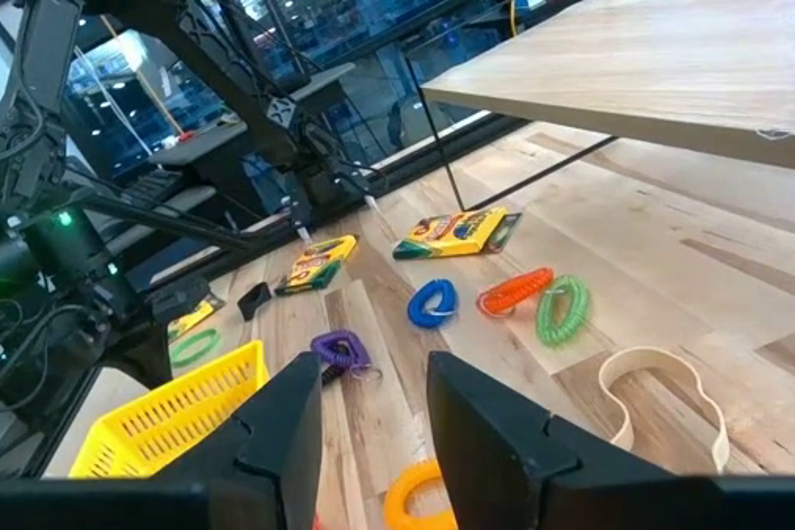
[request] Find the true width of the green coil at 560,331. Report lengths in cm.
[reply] 3.2 cm
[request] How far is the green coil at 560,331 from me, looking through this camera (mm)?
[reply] 326 mm
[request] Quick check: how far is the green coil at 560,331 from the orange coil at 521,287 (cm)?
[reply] 6.0 cm
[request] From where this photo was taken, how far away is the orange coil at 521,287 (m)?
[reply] 0.379 m
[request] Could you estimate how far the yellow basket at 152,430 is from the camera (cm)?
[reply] 40.4 cm
